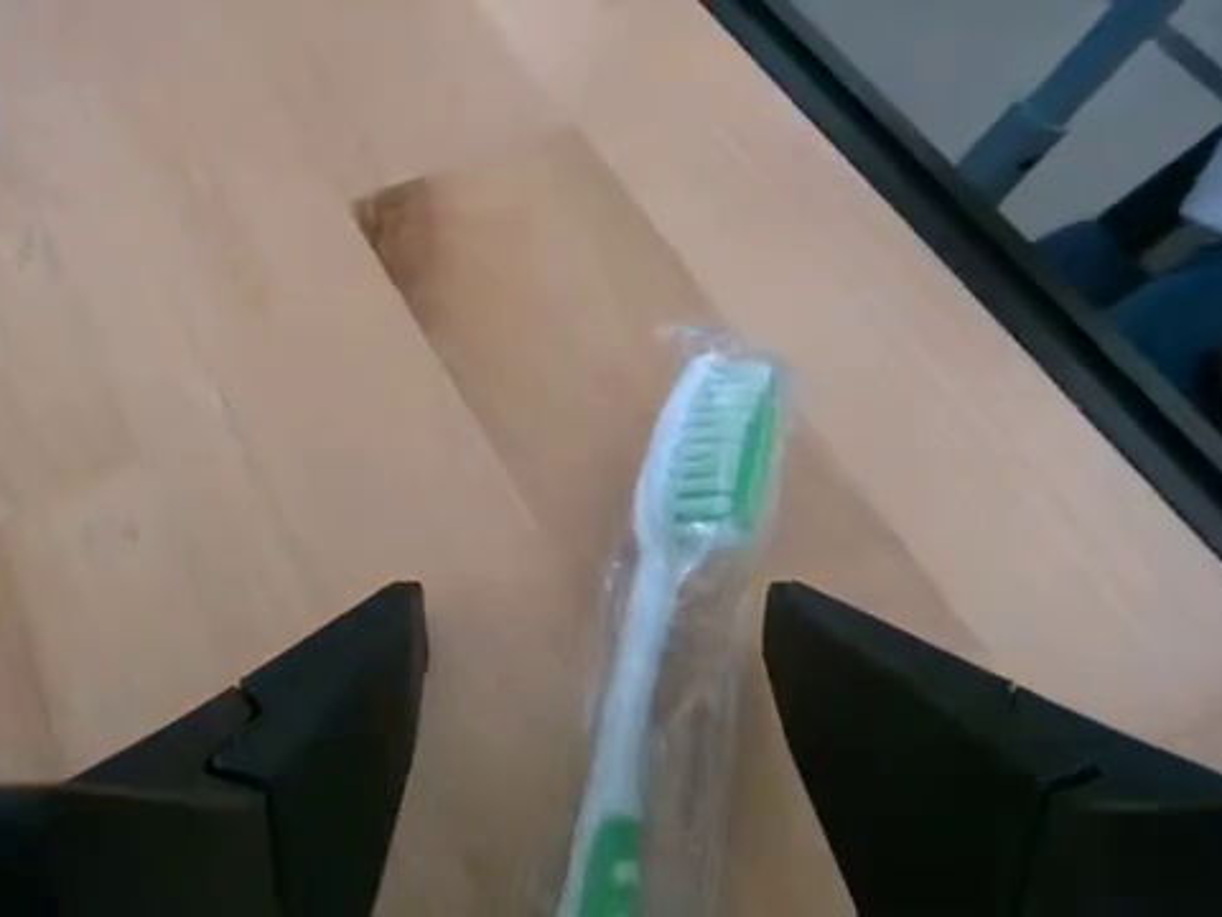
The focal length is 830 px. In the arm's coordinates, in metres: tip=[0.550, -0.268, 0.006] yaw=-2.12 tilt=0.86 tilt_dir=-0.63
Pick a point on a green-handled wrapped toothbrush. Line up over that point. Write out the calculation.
Green-handled wrapped toothbrush: at (673, 599)
Spot straight below the gripper: (589, 610)
Gap right in the picture ≈ 0.011 m
Gap up in the picture ≈ 0.000 m
Picture right, in the arm's axes = (cos(yaw), sin(yaw)) = (cos(-2.12), sin(-2.12)) = (-0.522, -0.853)
Picture up, in the arm's axes = (-sin(yaw), cos(yaw)) = (0.853, -0.522)
Move = gap right × picture right + gap up × picture up = 0.011 × (-0.522, -0.853) + 0.000 × (0.853, -0.522) = (-0.006, -0.009) m
Target = tip + move = (0.550, -0.268) + (-0.006, -0.009) = (0.544, -0.277) m
Length of the move = √((-0.006)² + (-0.009)²) = 0.011 m
Lined up before the move (within 0.02 m)? 0.011 < 0.02, so yes
